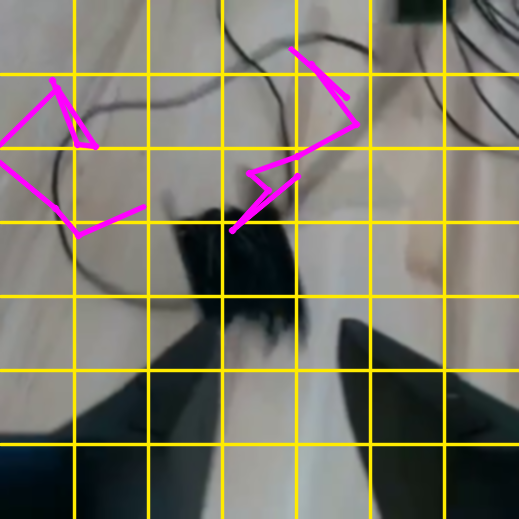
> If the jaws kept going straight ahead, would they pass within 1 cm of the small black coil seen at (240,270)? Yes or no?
no
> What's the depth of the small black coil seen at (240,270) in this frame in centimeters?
approx. 20 cm
